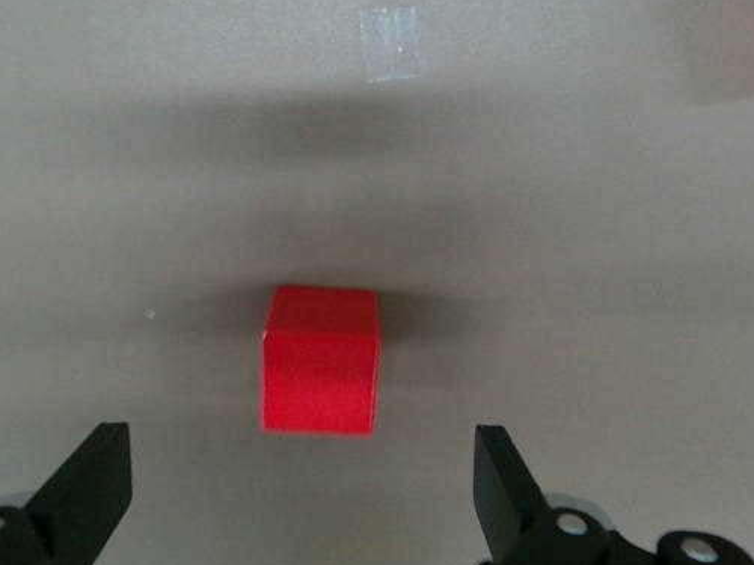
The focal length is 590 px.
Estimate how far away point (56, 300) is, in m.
0.28
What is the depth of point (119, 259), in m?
0.28
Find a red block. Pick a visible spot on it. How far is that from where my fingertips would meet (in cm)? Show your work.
Where the fingertips would meet: pixel (304, 438), depth ≈ 16.4 cm
Red block: pixel (321, 339), depth ≈ 23.8 cm
Forward = object depth - fingertip depth = 23.8 - 16.4 = 7.4 cm
Right of the fingertips ≈ 0.3 cm
Down from the fingertips ≈ -1.2 cm
Straight-line distance = √(forward² + right² + down²) = √(7.4² + 0.3² + (-1.2)²) = 7.5 cm
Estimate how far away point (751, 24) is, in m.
0.24
